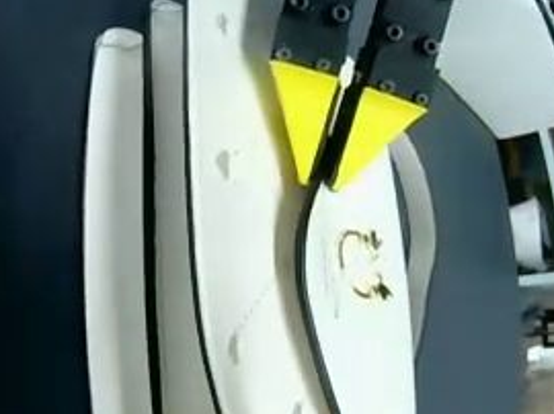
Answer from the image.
> Please tell me the depth of the point at (173, 386) as seen from the camera.
11.0 centimetres.
> Please tell me the depth of the point at (397, 269) as seen from the camera.
18.9 centimetres.
> Please tell me the depth of the point at (415, 220) as seen from the camera.
30.0 centimetres.
> Please tell me the depth of the point at (306, 25) as seen from the camera.
12.7 centimetres.
> Please tell me the depth of the point at (44, 388) as seen from the camera.
10.8 centimetres.
> Please tell me the depth of the point at (101, 384) as seen from the camera.
12.0 centimetres.
> How long would a straight line from the point at (44, 388) to the point at (548, 89) be?
59.6 centimetres.
